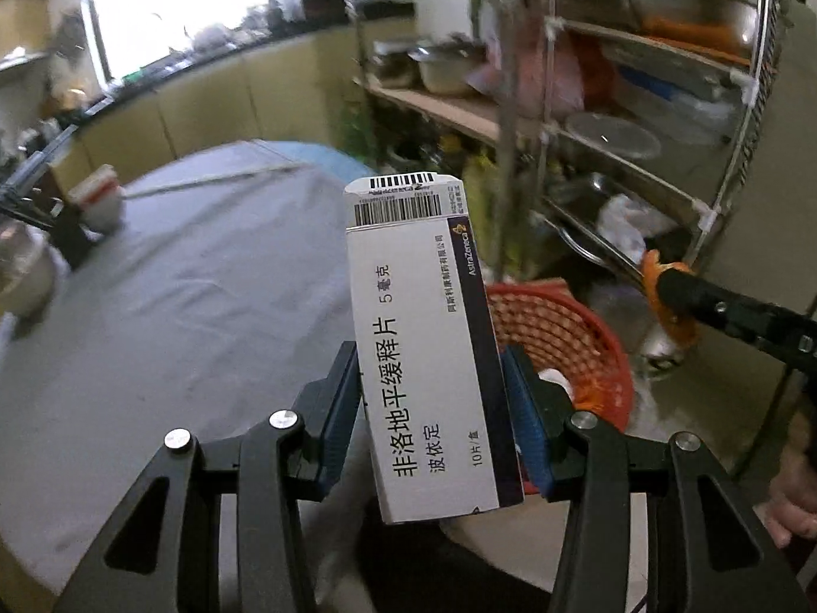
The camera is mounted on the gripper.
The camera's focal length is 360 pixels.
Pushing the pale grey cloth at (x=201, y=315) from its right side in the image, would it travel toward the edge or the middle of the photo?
the edge
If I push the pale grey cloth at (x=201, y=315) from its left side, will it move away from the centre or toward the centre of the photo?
toward the centre
